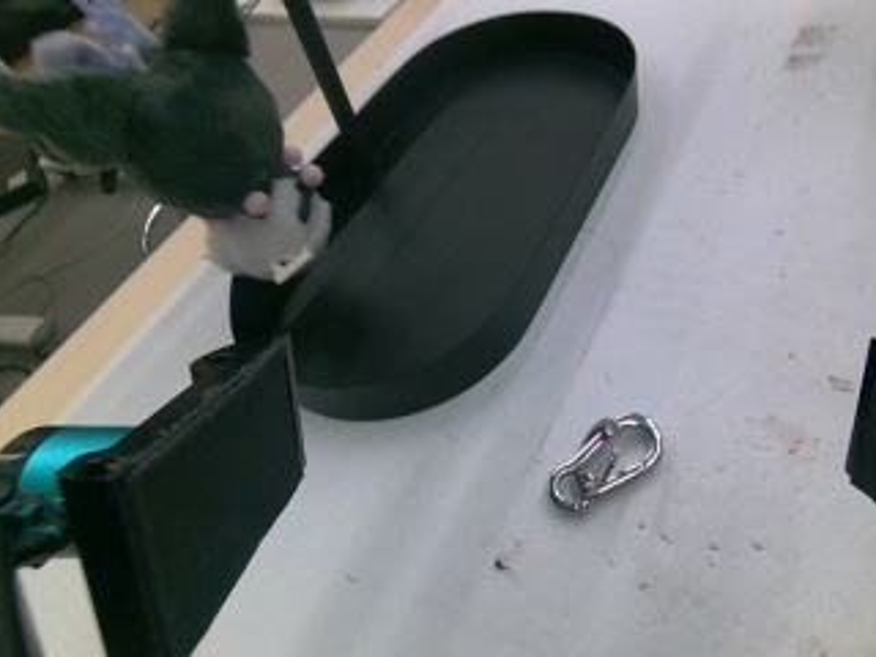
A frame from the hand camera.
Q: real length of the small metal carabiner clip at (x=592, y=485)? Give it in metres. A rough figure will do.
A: ~0.05 m
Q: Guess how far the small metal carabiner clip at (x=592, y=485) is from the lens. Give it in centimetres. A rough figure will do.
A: ~22 cm
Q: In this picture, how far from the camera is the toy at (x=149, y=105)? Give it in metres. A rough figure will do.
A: ~0.20 m
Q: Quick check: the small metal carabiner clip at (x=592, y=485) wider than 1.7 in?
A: no
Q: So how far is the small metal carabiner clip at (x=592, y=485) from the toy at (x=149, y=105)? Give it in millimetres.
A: ~206 mm
